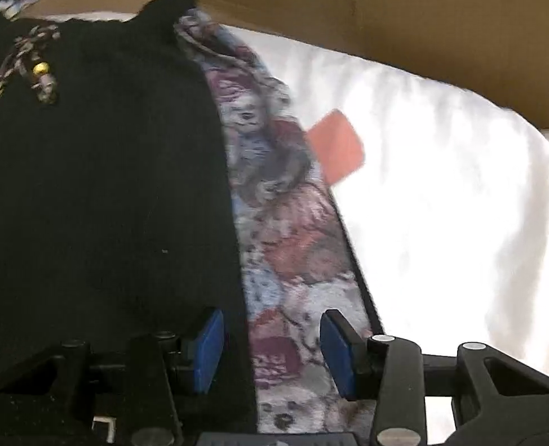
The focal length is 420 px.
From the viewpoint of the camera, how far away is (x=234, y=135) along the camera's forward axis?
23.5cm

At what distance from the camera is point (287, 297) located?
181 millimetres

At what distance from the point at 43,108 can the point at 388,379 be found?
0.28m

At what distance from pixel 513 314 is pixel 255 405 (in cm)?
12.3

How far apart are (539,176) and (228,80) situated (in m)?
0.20

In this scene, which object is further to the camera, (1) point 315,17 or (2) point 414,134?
(1) point 315,17

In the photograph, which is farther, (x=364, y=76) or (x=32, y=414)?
(x=364, y=76)

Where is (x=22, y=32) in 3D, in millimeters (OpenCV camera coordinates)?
(-241, -180, 317)

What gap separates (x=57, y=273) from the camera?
0.19 metres

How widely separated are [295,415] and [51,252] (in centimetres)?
14.4

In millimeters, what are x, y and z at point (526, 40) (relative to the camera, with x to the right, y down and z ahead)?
(149, -109, 200)

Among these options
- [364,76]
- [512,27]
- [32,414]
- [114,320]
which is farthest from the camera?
[364,76]

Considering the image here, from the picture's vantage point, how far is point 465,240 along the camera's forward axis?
7.66 inches

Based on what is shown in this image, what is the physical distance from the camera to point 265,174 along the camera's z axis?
0.719 feet

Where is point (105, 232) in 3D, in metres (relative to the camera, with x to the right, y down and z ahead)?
(-0.086, 0.005, 0.201)

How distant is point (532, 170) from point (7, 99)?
35.8 cm

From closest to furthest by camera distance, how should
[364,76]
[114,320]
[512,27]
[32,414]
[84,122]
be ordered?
[32,414] < [114,320] < [512,27] < [84,122] < [364,76]

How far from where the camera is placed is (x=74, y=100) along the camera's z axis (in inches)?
10.01

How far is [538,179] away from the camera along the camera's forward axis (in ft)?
0.65

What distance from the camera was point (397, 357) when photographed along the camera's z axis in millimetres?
85

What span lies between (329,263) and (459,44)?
171 mm

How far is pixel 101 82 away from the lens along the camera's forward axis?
10.28 inches

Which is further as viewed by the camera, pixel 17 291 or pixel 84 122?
pixel 84 122
